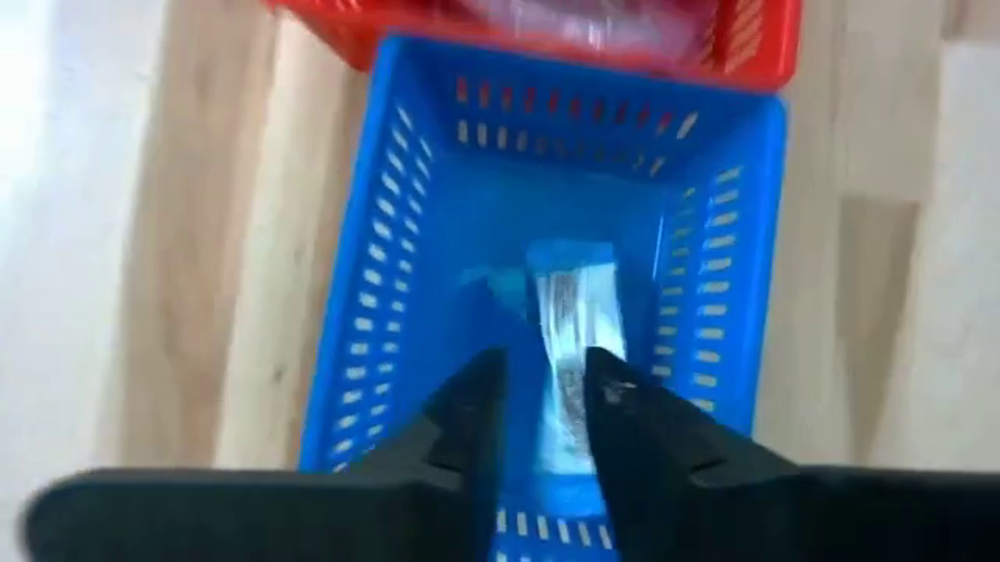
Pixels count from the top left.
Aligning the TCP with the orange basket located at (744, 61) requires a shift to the right.
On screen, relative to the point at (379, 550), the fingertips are higher.
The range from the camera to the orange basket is 0.16 m.
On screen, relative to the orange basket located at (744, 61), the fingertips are lower.
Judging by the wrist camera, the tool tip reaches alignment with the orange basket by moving up.
